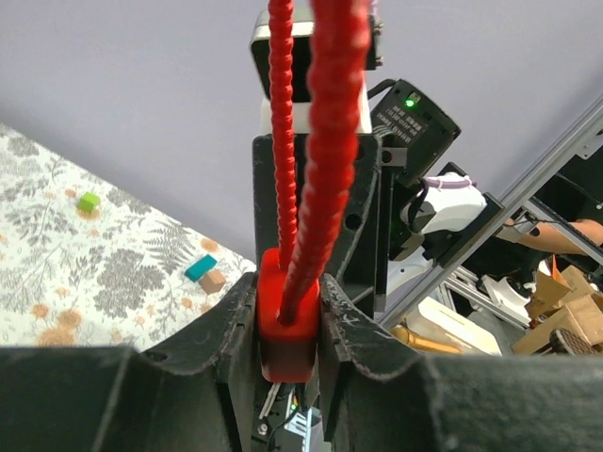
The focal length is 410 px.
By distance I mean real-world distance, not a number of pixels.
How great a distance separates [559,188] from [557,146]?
193 millimetres

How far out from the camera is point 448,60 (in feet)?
2.254

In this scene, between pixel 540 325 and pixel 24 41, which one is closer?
pixel 24 41

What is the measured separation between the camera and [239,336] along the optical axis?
0.088m

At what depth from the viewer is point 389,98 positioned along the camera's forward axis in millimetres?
274

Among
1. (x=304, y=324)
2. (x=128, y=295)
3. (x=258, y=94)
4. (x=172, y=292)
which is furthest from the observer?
(x=258, y=94)

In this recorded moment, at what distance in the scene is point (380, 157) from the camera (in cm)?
19.2

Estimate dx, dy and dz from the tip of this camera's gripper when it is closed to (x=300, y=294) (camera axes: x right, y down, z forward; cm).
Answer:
(0.5, -0.4, -5.1)

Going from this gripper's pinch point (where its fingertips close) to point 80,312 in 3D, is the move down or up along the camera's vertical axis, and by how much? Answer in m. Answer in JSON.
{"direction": "down", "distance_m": 0.104}

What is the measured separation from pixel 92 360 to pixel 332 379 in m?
0.061

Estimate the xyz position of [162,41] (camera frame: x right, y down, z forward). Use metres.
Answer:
(-0.248, -0.328, 0.716)

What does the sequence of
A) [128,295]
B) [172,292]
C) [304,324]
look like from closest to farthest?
[304,324] → [128,295] → [172,292]

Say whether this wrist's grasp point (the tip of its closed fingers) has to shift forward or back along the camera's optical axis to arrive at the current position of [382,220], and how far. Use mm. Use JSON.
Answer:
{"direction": "forward", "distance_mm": 75}

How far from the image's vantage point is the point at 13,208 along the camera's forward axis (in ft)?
2.123

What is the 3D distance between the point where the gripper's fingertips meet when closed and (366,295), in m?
0.072

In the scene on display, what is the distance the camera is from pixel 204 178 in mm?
836

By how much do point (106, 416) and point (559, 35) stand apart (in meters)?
0.818

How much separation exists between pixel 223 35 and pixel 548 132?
0.601 metres

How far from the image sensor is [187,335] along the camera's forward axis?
0.283ft

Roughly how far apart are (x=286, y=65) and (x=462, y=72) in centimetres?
68.7

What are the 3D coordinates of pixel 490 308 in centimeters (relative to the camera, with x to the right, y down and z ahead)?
(63.1, 27.6, 135.8)

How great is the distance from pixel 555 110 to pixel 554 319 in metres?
2.810

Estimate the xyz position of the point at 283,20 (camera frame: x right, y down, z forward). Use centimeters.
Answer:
(-0.4, -5.0, 9.8)

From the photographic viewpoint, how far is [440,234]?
55.0 cm

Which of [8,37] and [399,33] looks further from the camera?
[8,37]

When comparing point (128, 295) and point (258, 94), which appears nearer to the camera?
point (128, 295)

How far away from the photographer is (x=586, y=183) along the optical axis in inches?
32.83
